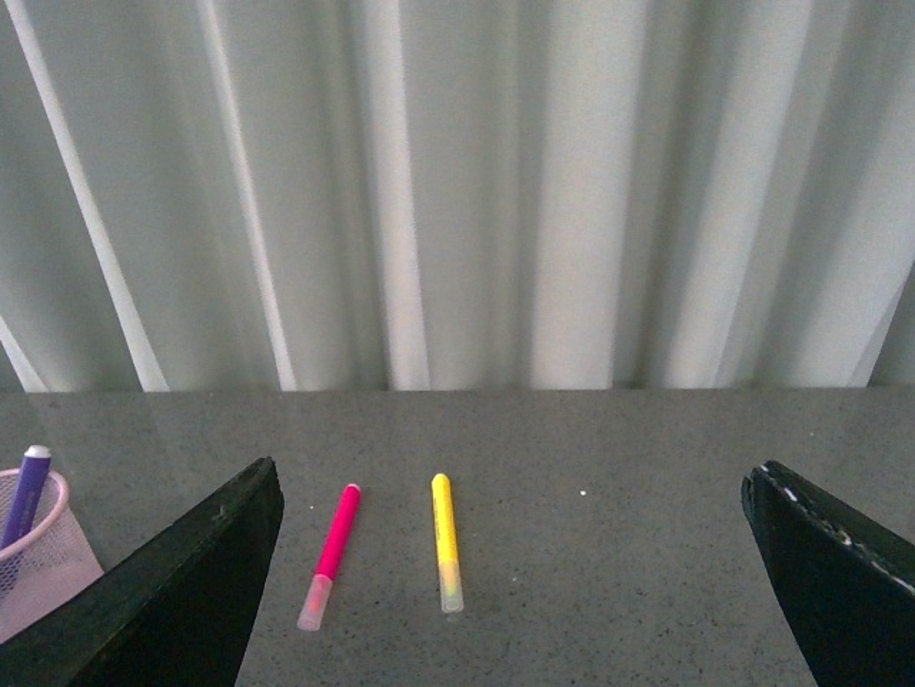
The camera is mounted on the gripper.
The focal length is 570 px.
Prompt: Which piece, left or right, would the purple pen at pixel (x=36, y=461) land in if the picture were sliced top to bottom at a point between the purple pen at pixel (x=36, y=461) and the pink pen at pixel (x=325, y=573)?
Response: left

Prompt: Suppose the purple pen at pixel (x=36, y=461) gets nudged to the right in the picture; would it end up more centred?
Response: yes

